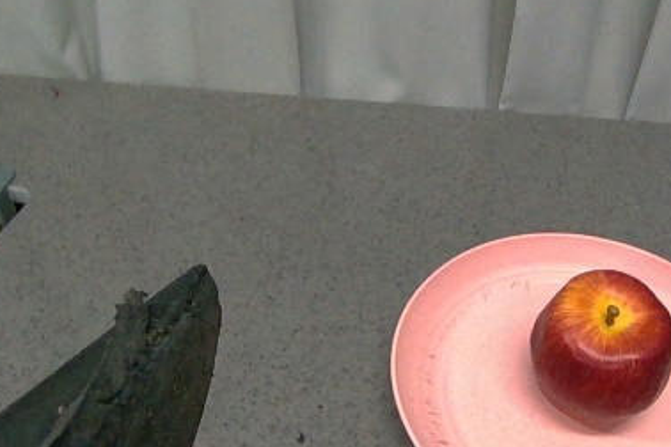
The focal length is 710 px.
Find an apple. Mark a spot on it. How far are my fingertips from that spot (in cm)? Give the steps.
Where the fingertips would meet: pixel (512, 288), depth ~ 10.2 cm
Apple: pixel (602, 339), depth ~ 37.1 cm
Ahead = object depth - fingertip depth = 37.1 - 10.2 = 26.9 cm
Right of the fingertips ~ 7.5 cm
Down from the fingertips ~ 7.6 cm
Total distance = sqrt(ahead**2 + right**2 + down**2) = sqrt(26.9**2 + 7.5**2 + 7.6**2) = 28.9 cm
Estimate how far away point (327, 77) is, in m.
0.721
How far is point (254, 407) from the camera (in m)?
0.410
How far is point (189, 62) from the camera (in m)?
0.716
